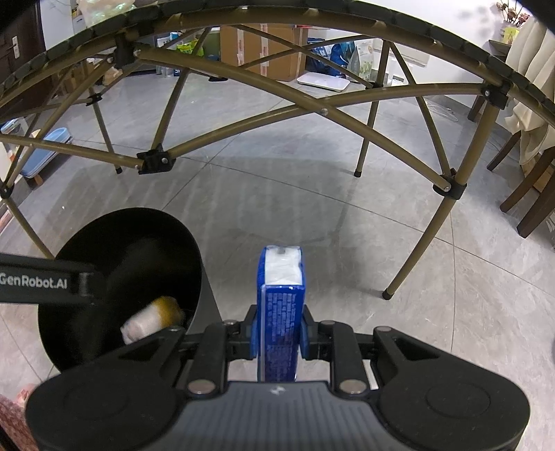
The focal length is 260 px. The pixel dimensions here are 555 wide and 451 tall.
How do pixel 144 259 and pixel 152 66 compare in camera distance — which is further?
pixel 152 66

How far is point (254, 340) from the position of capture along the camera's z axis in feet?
0.330

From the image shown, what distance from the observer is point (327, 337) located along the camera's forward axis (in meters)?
0.099

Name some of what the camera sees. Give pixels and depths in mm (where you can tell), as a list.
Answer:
- wooden chair (528, 184)
- blue tissue pack (281, 301): 112 mm
- plush toy (152, 319)
- light blue tray (45, 149)

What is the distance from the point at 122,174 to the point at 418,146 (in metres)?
1.216

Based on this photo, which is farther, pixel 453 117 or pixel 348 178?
pixel 453 117

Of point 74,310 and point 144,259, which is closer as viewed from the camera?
point 74,310

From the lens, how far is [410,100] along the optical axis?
1.404m

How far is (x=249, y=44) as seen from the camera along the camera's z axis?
48.43 inches

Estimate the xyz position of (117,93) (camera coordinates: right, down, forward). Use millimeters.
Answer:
(-1231, -1192, 1406)

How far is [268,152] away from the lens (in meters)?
0.842

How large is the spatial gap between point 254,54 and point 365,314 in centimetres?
161.0

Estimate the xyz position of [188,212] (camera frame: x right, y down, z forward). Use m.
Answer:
(-0.244, -0.103, 0.662)

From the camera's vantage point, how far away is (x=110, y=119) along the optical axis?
1.097 metres

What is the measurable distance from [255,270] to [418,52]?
78.49 inches

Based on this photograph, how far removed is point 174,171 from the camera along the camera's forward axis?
0.768 metres

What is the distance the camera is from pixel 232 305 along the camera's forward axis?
0.514 metres

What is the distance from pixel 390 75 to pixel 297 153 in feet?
4.415
